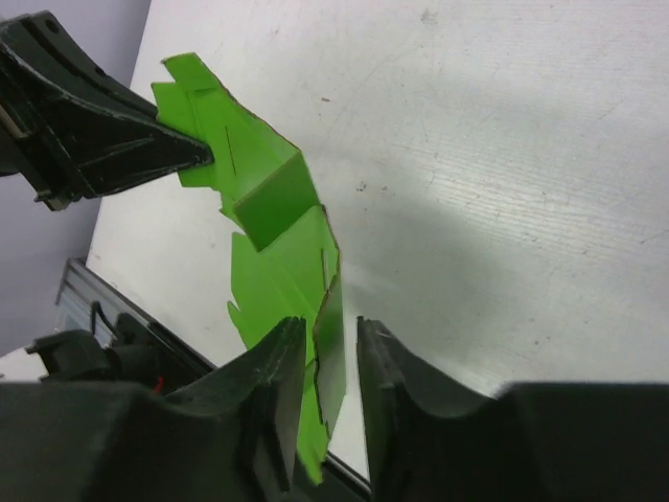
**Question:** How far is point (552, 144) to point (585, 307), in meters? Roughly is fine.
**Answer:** ~0.13 meters

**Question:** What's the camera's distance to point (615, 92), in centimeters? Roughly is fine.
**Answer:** ~30 centimeters

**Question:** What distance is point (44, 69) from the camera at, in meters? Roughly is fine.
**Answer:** ~0.22 meters

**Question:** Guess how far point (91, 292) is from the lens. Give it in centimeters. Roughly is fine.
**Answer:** ~68 centimeters

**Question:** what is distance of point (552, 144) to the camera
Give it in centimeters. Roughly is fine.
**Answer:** ~32 centimeters

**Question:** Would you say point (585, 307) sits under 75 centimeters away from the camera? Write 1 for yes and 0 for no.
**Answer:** 1

